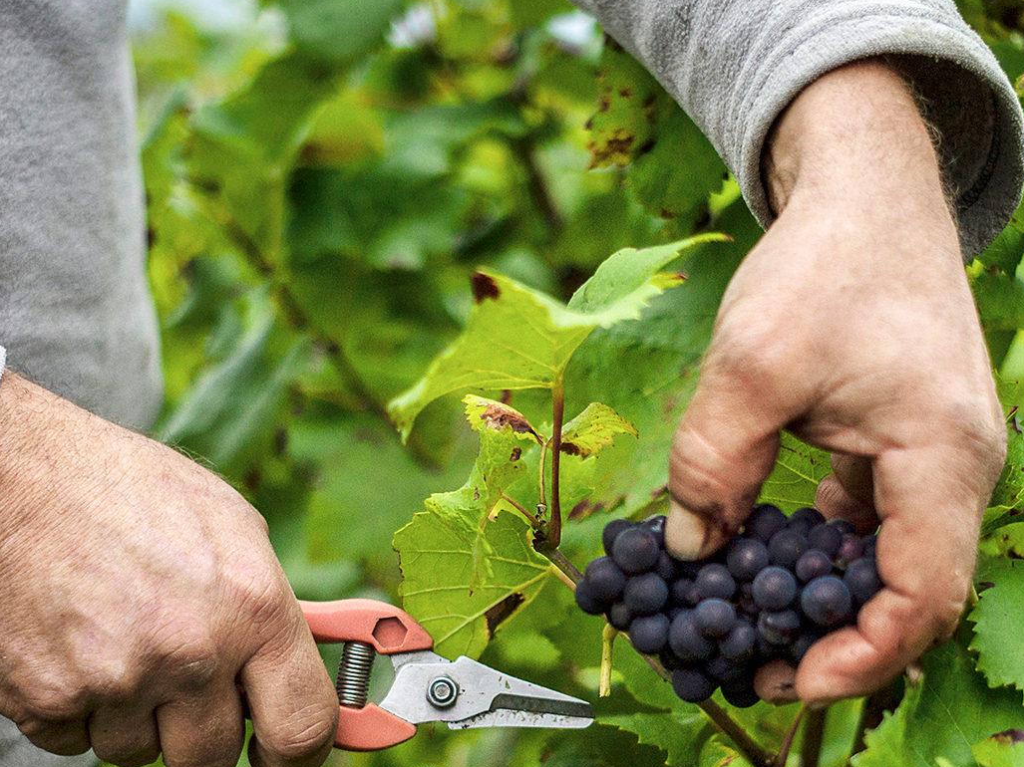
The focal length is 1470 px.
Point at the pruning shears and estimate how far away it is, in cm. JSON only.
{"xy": [423, 681], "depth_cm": 55.8}
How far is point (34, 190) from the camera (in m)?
0.640
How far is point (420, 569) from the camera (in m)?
0.528
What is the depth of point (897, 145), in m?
0.470
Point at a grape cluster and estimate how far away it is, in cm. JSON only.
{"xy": [730, 598], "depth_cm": 47.0}
